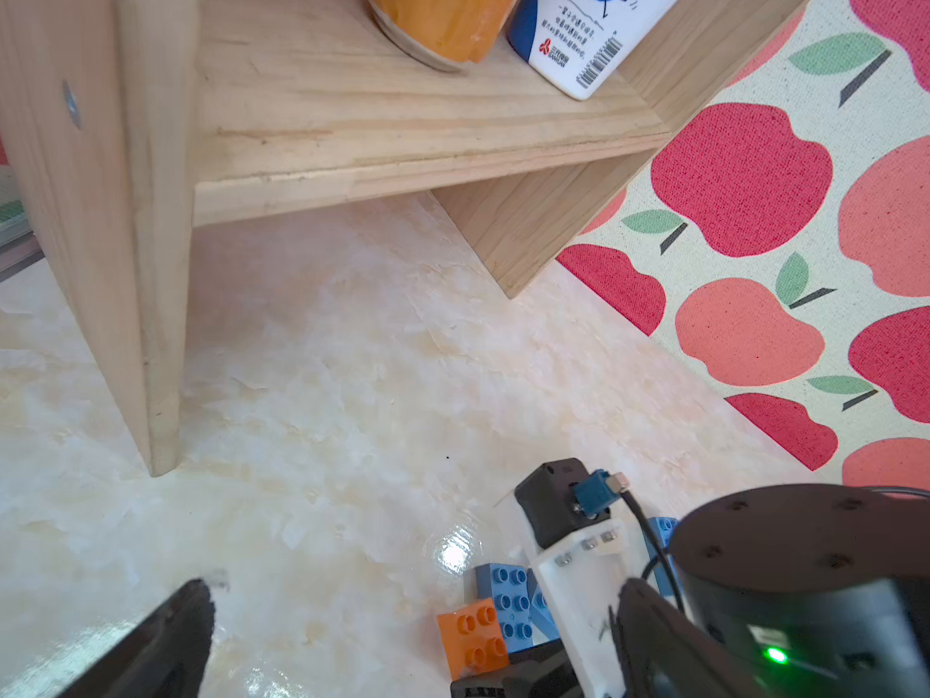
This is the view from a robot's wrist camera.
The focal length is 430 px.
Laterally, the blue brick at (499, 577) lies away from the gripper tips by 2 inches right.
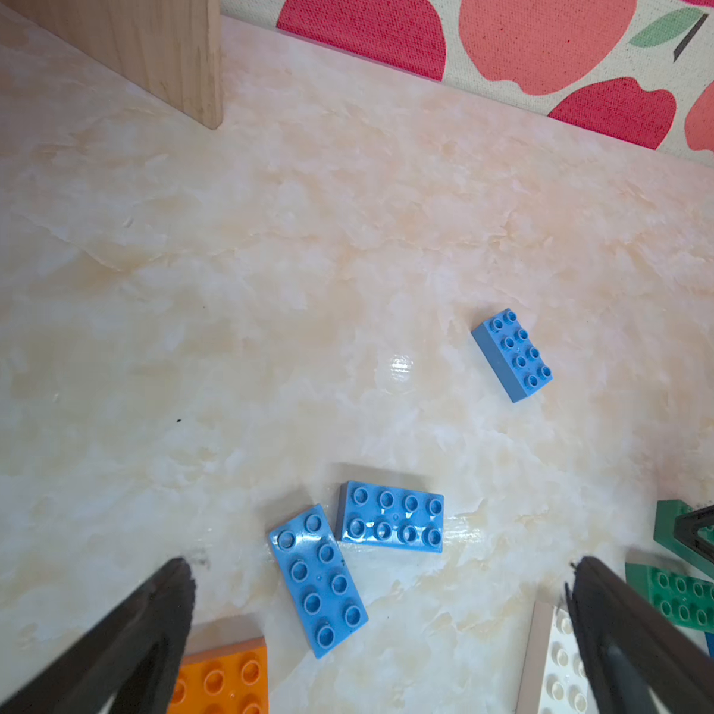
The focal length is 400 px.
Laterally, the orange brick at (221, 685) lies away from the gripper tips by 3 inches left.
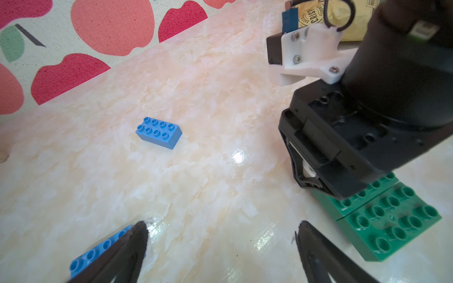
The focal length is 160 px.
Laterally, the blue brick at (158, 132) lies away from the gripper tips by 4 inches left.
